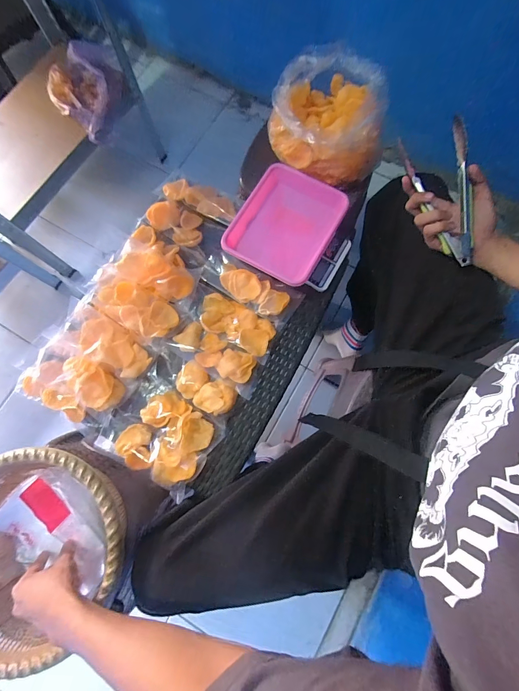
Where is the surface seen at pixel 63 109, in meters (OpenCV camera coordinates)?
(-0.581, -0.702, 0.925)

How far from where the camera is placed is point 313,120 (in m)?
0.66

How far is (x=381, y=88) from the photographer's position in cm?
58.3

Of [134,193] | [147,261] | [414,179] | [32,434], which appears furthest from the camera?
[134,193]

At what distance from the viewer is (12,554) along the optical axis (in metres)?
0.54

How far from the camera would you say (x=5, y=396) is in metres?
1.10

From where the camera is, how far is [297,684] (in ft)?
0.79

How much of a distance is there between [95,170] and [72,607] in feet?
4.29

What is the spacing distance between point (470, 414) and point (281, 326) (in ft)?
1.16

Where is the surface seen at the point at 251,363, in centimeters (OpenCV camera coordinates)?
(-1.6, 3.2, 60.1)

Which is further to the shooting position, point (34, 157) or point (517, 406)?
point (34, 157)

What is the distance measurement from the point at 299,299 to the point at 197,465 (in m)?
0.36

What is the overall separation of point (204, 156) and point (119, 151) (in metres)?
0.42

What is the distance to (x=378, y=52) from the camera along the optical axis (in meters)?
0.63

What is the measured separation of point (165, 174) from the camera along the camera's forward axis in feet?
4.38

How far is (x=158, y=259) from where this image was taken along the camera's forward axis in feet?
1.97

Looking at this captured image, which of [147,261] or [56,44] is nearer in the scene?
[147,261]

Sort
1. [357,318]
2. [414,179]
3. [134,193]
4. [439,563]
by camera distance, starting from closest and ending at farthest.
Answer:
[439,563] → [414,179] → [357,318] → [134,193]

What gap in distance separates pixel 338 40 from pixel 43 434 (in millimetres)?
1420

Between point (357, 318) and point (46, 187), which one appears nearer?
point (357, 318)

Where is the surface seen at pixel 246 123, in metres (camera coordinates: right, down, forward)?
(-0.057, -0.973, 1.359)

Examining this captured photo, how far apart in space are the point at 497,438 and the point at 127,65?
130.0 centimetres

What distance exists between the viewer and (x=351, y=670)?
24.8cm
